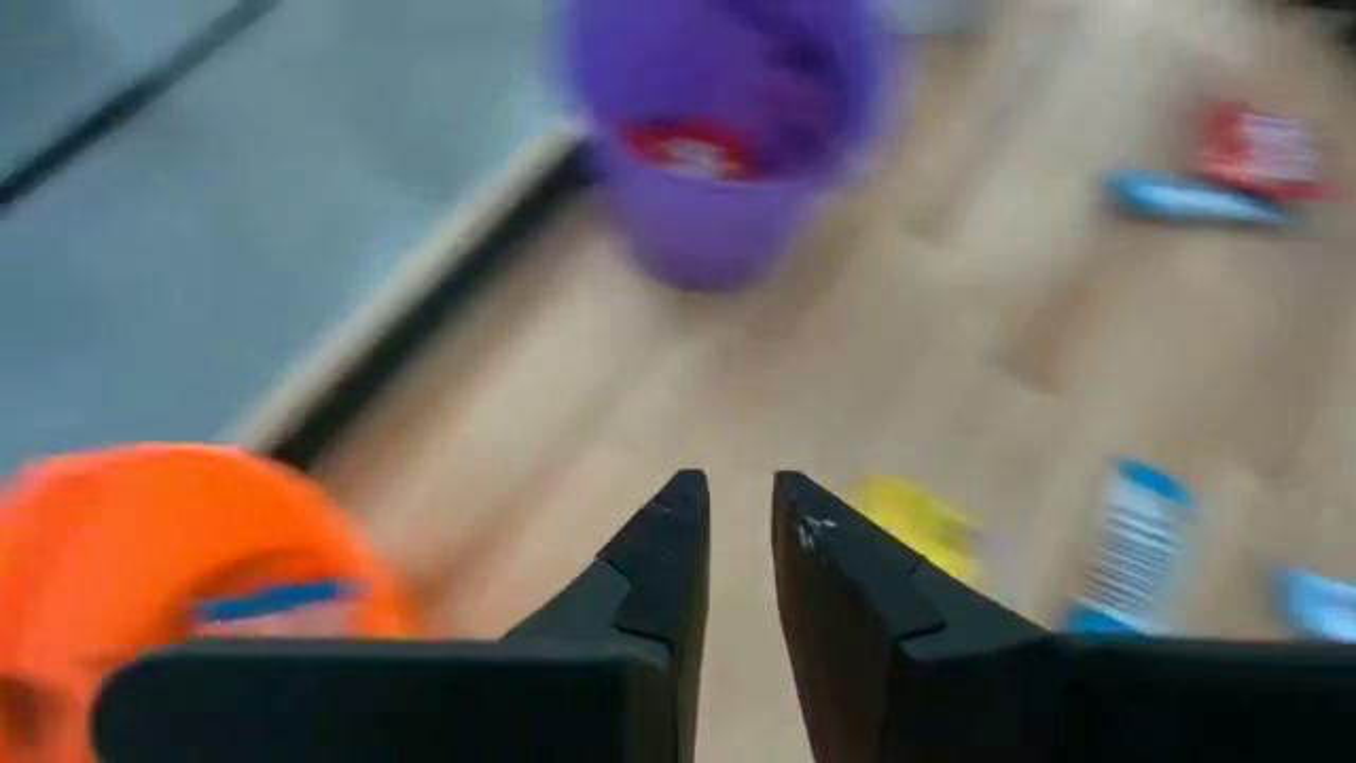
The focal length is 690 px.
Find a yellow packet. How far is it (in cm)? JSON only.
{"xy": [897, 505], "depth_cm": 32.3}
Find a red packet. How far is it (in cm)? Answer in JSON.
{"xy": [1255, 155], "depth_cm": 40.3}
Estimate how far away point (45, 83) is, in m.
1.422
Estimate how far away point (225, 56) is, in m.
1.469
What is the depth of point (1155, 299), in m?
0.385
